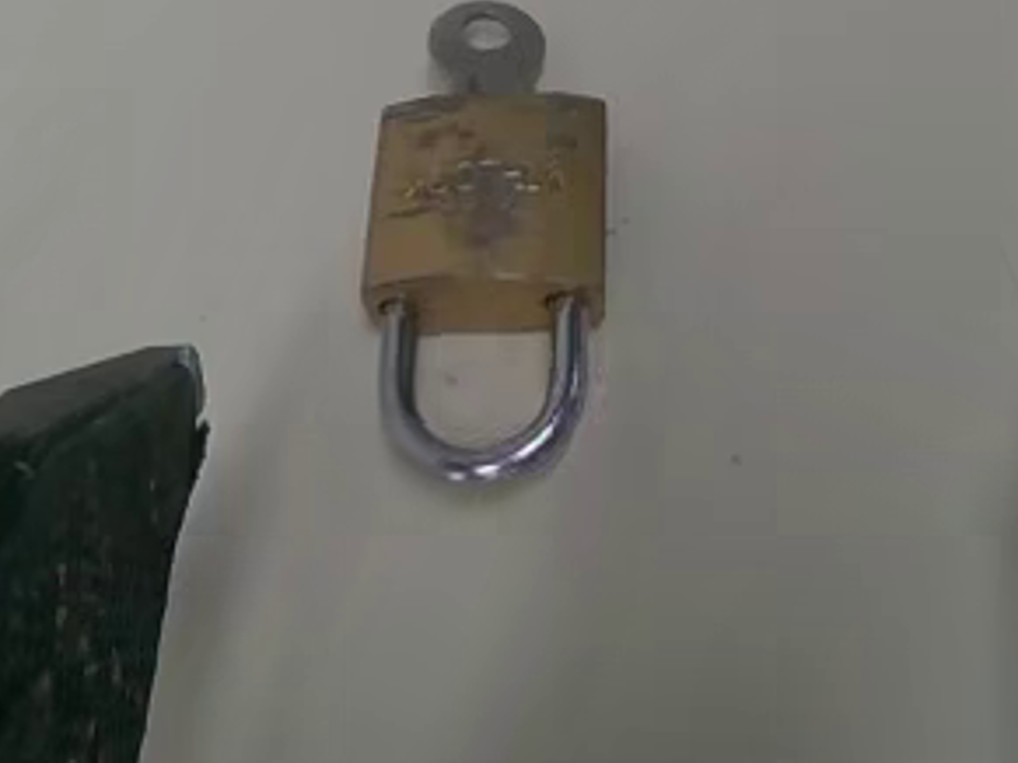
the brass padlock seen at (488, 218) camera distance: 0.136 m
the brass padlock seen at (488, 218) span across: 0.023 m
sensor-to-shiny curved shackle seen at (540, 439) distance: 0.130 m
